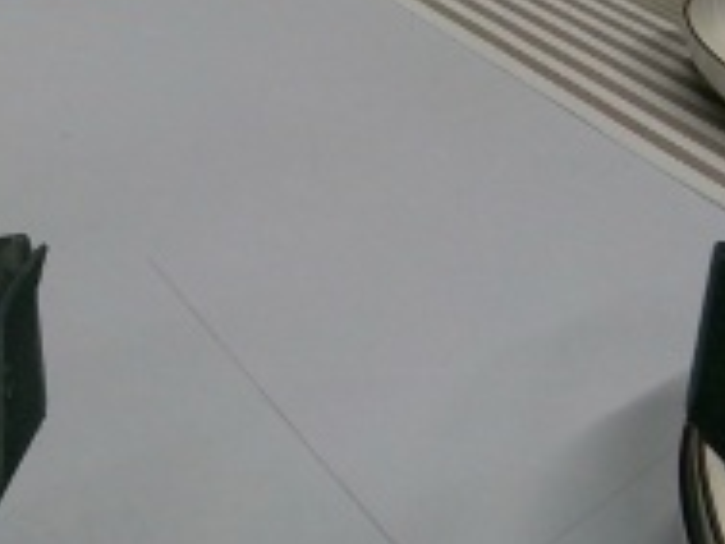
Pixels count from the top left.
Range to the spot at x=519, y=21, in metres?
0.461 m
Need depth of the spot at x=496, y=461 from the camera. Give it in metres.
0.225 m
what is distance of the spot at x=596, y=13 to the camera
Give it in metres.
0.490 m
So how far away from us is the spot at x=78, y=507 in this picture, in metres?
0.188 m
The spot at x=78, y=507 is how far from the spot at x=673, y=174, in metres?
0.278 m
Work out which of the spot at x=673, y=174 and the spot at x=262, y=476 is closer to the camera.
the spot at x=262, y=476
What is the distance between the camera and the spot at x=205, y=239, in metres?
0.270 m
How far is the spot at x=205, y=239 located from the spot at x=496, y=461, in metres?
0.115 m
